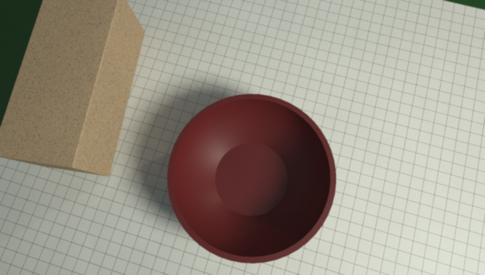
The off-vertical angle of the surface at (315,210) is 29°.
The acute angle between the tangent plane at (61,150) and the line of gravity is 90°.
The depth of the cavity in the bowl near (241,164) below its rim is 4cm.
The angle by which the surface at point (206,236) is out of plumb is 22°.
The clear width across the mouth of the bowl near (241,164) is 12cm.
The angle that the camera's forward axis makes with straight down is 13°.
